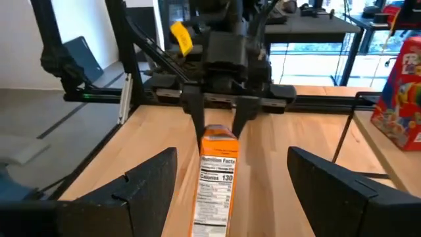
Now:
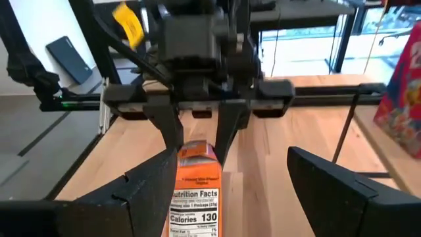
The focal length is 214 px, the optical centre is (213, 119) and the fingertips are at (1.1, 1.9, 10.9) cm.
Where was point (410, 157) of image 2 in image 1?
[399, 150]
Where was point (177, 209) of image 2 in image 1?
[206, 170]
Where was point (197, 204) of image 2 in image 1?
[220, 167]
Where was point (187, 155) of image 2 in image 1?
[214, 132]
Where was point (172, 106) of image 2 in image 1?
[201, 95]
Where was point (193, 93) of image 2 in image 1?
[219, 87]
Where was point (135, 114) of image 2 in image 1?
[169, 97]
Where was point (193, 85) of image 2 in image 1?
[220, 81]
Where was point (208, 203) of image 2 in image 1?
[228, 167]
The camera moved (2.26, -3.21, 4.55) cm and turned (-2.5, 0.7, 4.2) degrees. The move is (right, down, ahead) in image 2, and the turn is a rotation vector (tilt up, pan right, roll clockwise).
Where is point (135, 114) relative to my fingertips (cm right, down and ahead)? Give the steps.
In image 1: (169, 97)
Lens distortion: small
Without the rotation = (169, 97) rotated by (2.5, -0.7, -4.2) degrees = (164, 91)
Shift in x = 164 - 135 = 29 px
Pixels from centre = 164 - 213 = -49 px
Depth = (focal length * move right - pixels from centre * move ahead) / shift = (214 * 2.26 - (-49) * 4.55) / 29 = (483.64 - (-222.95)) / 29 = 706.59 / 29 = 24.4 cm
Right of the camera = (x - centre x) * depth / focal length = (135 - 213) * 24.4 / 214 = -8.9 cm
Down from the camera = (y - centre y) * depth / focal length = (114 - 119) * 24.4 / 214 = -0.6 cm
From the fingertips = (right, down, depth) - fingertips = (-8.9, -0.6, 24.4) - (1.1, 1.9, 10.9) = (-10.0, -2.5, 13.5) cm
Between the fingers? no
